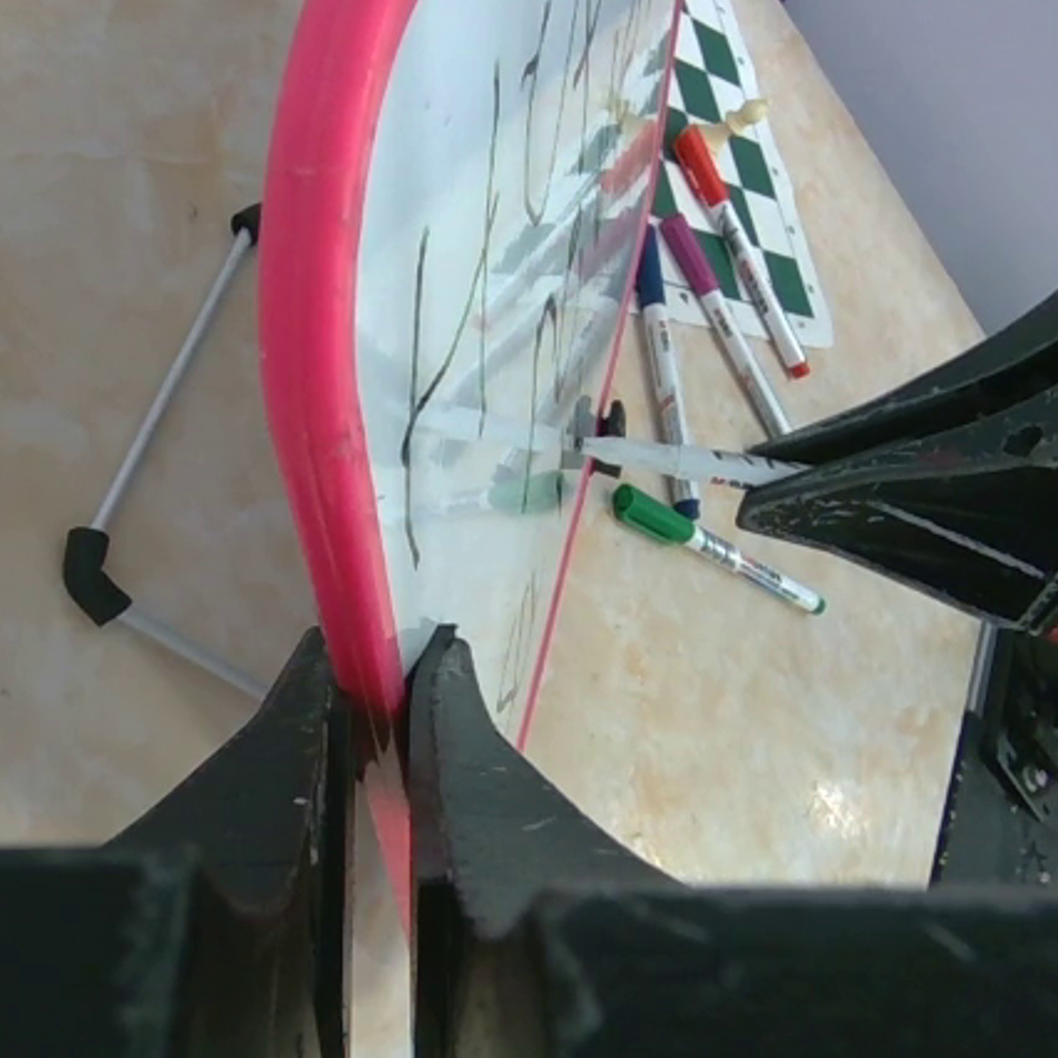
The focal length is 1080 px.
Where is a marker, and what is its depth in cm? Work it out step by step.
Position in the image: (696, 160)
Endpoints: (683, 131), (797, 376)
Apparent size = sqrt((797 - 683)^2 + (376 - 131)^2) = 270 px
Physical size: about 14.0 cm
Distance from the camera = focal length * physical size / apparent size = 1080 * 14.0 / 270 = 56.0 cm
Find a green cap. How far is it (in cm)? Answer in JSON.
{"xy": [639, 507], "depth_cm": 43.3}
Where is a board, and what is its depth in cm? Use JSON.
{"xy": [470, 98], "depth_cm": 11.9}
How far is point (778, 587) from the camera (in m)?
0.489
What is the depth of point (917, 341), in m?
0.693
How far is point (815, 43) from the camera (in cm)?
78.4
